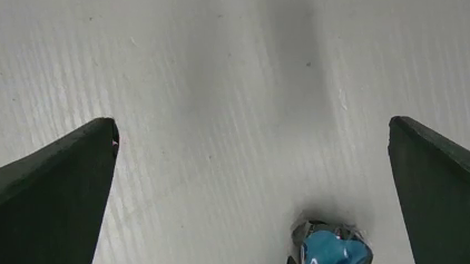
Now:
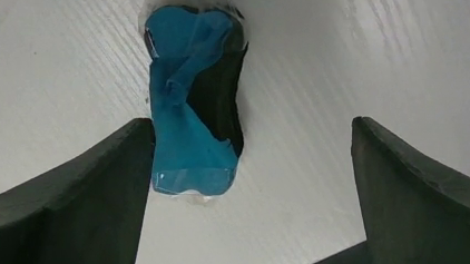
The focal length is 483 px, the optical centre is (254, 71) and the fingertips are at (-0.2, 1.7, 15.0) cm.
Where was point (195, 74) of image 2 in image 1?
out of view
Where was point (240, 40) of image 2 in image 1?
out of view
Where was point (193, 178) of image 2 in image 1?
out of view
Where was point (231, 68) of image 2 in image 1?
out of view
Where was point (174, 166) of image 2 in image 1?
out of view
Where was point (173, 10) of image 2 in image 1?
[326, 232]
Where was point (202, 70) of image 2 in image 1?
out of view
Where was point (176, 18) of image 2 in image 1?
[328, 239]
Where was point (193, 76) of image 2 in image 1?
out of view
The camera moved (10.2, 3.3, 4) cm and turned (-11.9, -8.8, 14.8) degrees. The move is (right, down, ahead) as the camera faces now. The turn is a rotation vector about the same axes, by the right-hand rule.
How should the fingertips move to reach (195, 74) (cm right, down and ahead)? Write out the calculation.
Match in image 1: out of view, so can't triangulate
Depth by eye ≈ 16.9 cm
Right of the camera = (x − centre x) × depth / focal length = (195 − 254) × 16.9 / 483 = -2.1 cm
Down from the camera = (y − centre y) × depth / focal length = (74 − 71) × 16.9 / 483 = 0.1 cm
From the fingertips = (right, down, depth) − fingertips = (-2.1, 0.1, 16.9) − (-0.2, 1.7, 15.0) = (-1.9, -1.6, 1.9) cm
Is that point where the fingertips would close? no
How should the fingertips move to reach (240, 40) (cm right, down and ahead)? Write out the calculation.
Match in image 1: out of view, so can't triangulate
Depth by eye ≈ 17.3 cm
Right of the camera = (x − centre x) × depth / focal length = (240 − 254) × 17.3 / 483 = -0.5 cm
Down from the camera = (y − centre y) × depth / focal length = (40 − 71) × 17.3 / 483 = -1.1 cm
From the fingertips = (right, down, depth) − fingertips = (-0.5, -1.1, 17.3) − (-0.2, 1.7, 15.0) = (-0.3, -2.8, 2.3) cm
Is that point where the fingertips would close? no
